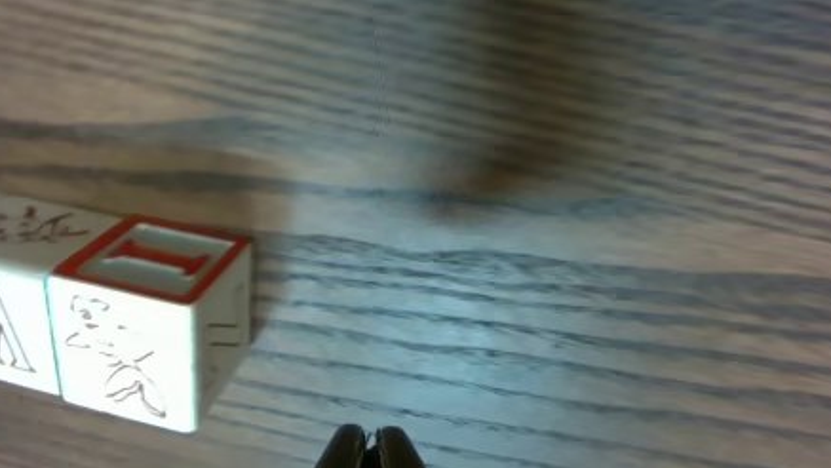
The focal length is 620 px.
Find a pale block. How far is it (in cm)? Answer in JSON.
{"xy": [151, 292], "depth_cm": 11.3}
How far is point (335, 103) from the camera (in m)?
0.12
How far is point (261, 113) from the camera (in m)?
0.12
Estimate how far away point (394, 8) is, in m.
0.11
